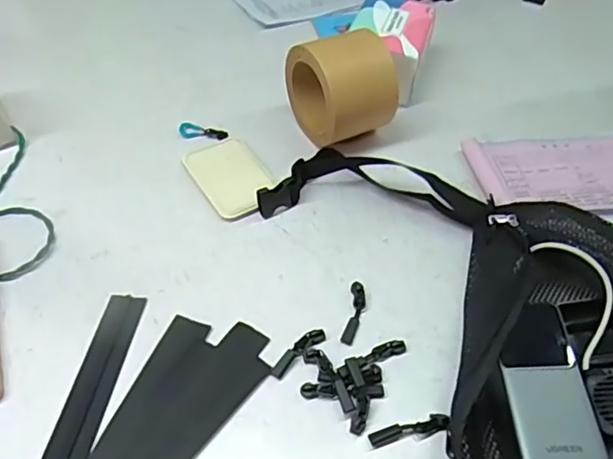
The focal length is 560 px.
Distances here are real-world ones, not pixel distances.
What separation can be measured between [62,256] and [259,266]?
0.17m

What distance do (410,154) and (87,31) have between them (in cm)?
45.8

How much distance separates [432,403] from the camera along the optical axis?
412 millimetres

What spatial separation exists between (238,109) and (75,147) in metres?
0.18

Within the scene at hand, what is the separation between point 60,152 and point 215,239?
0.691 feet

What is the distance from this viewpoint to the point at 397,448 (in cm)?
39.4

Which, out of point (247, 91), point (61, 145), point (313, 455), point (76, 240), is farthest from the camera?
point (247, 91)

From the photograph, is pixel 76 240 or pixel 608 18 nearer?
pixel 76 240

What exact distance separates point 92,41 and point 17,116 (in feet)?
0.54

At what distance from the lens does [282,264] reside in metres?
0.50

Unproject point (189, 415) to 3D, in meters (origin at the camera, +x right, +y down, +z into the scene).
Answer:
(-0.085, 0.134, 0.405)

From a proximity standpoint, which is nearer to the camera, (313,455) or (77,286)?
(313,455)

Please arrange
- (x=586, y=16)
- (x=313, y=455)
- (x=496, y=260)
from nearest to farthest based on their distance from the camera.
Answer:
1. (x=313, y=455)
2. (x=496, y=260)
3. (x=586, y=16)

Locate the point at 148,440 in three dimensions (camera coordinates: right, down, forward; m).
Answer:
(-0.110, 0.147, 0.391)

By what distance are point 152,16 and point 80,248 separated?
40.3 cm

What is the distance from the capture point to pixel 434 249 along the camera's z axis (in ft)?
1.68

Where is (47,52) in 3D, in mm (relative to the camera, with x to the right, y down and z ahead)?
(-320, -218, 691)

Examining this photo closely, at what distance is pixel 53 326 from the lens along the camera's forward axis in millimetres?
451

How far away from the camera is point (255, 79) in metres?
0.68

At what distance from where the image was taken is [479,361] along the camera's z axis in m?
0.39

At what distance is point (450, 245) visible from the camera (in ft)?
1.68

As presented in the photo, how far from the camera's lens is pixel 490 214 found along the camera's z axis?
49.4cm

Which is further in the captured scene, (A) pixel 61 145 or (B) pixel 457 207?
(A) pixel 61 145
